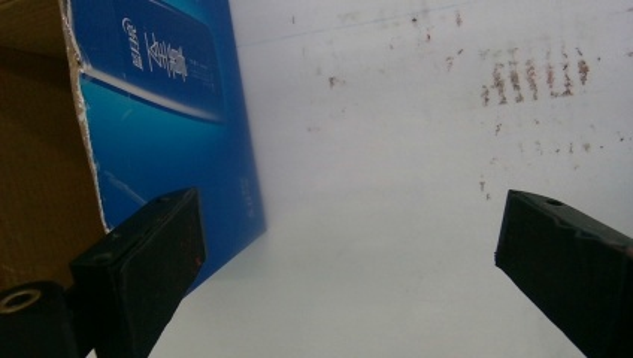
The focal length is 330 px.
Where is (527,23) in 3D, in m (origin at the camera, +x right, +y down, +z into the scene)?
(0.153, -0.113, 0.233)

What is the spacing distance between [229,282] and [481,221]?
8.94 inches

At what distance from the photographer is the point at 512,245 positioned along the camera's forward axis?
0.278 ft

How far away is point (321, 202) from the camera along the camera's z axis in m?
0.28

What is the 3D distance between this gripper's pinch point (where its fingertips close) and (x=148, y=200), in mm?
91

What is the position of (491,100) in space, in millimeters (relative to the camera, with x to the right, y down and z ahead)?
(132, -60, 244)

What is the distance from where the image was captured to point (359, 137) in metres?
0.27

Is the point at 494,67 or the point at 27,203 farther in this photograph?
the point at 494,67

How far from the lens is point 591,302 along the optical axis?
62 mm

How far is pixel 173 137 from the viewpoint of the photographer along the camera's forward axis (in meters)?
0.17

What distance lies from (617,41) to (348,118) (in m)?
0.19

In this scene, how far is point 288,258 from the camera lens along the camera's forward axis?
28.9 cm

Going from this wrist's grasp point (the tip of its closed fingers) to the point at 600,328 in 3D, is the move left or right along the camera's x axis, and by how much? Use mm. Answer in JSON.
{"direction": "right", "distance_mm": 44}

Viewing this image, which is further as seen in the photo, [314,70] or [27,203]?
[314,70]

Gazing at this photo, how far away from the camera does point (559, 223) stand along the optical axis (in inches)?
2.73

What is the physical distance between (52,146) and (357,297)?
250mm

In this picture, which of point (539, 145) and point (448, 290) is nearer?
point (539, 145)

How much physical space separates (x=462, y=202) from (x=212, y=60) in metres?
0.22

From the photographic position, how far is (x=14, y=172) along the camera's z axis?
0.18 m

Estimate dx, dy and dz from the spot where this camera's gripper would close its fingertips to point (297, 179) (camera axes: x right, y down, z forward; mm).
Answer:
(-26, -7, 165)

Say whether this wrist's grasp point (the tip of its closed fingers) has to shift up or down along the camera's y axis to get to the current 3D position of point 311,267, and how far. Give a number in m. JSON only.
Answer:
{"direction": "down", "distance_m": 0.071}

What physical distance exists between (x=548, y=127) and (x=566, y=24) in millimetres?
73

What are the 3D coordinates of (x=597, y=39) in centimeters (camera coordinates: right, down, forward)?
(19.8, -9.9, 22.7)

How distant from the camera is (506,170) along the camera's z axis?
0.818 ft

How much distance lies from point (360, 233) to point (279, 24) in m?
0.18
